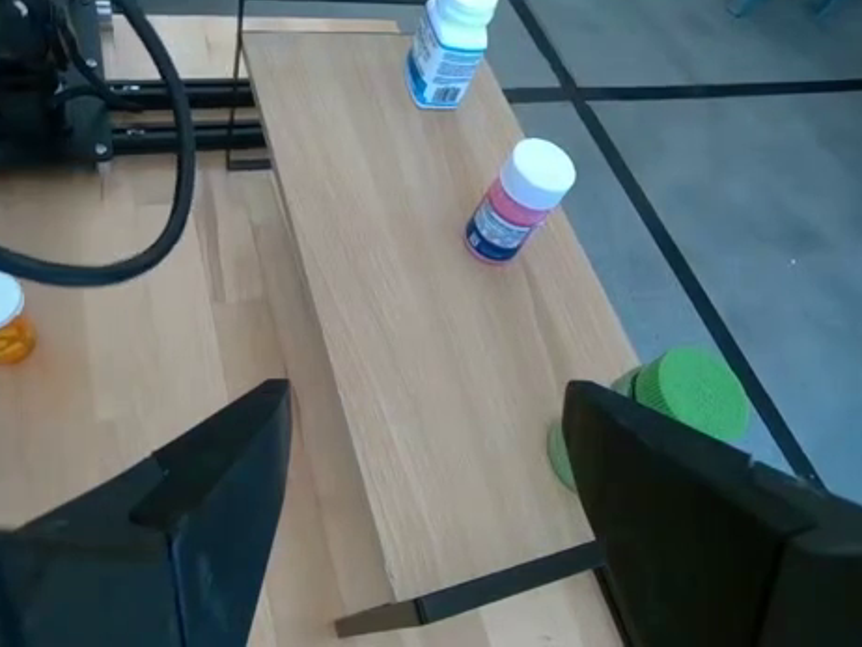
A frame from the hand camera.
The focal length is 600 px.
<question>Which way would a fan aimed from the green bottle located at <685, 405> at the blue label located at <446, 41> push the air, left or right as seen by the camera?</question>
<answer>left</answer>
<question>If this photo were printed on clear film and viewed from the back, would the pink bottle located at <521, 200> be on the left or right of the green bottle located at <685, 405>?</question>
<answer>right</answer>
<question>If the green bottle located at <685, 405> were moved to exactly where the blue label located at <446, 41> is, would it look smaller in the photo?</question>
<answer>yes</answer>
